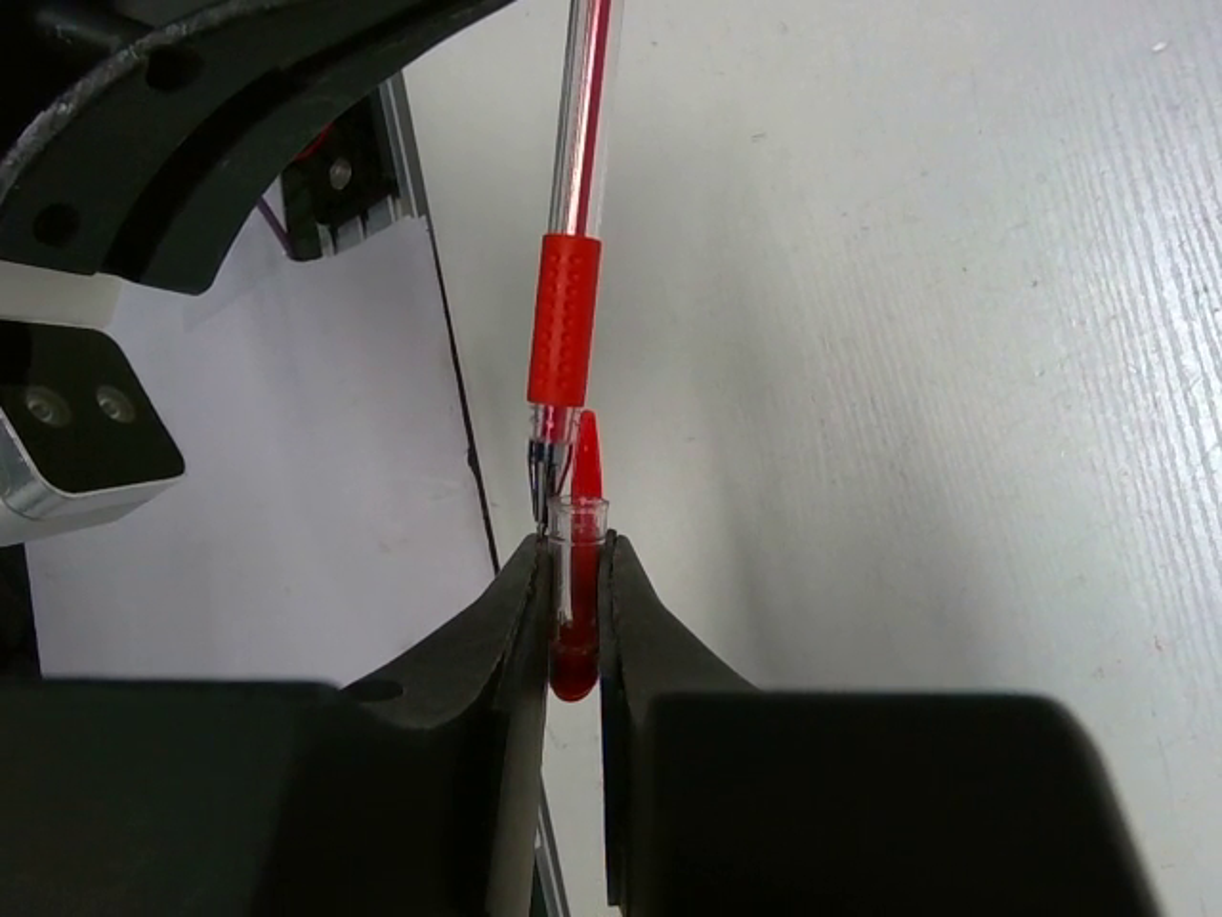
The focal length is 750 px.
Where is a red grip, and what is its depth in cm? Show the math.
Position in the image: (566, 300)
Opposite edges: (555, 406), (573, 235)
Span in pixels = √((573 − 555)² + (406 − 235)²) = 172 px
True span ≈ 2.7 cm
Distance = focal length × true span / span in pixels = 750 × 2.7 / 172 = 11.8 cm
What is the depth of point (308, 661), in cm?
52.0
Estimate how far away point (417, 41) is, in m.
0.14
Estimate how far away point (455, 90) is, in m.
0.44
